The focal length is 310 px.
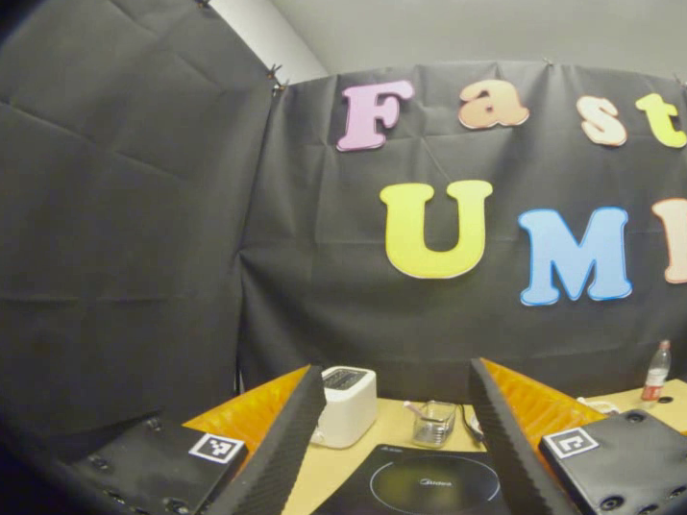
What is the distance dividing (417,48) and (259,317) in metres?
2.462

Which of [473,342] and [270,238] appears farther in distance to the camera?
[270,238]

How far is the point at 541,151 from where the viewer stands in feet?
2.603

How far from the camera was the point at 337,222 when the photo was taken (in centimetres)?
101.6

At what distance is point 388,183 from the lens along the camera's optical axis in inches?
38.54

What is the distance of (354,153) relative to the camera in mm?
1053

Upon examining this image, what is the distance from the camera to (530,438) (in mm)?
69

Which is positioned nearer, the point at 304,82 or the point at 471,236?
the point at 471,236

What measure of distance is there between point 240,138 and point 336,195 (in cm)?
48.3

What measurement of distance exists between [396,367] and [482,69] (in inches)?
51.15

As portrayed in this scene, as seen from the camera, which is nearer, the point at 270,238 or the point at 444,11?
the point at 270,238

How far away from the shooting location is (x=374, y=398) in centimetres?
72.4

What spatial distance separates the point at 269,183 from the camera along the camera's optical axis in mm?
1130

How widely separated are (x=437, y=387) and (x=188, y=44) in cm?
154.1

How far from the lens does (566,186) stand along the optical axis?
0.751 meters

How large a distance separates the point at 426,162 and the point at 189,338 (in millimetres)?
1004

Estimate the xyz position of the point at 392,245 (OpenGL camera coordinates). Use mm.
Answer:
(150, 41, -935)

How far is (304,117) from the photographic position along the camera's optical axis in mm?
1177

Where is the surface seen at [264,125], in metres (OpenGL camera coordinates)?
(-0.368, 0.646, -1.212)

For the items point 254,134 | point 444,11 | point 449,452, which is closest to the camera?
point 449,452

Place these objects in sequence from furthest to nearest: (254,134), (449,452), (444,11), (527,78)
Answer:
(444,11) → (254,134) → (527,78) → (449,452)

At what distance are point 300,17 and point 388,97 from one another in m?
1.601

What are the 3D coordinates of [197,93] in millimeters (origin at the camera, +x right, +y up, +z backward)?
(-542, 623, -847)
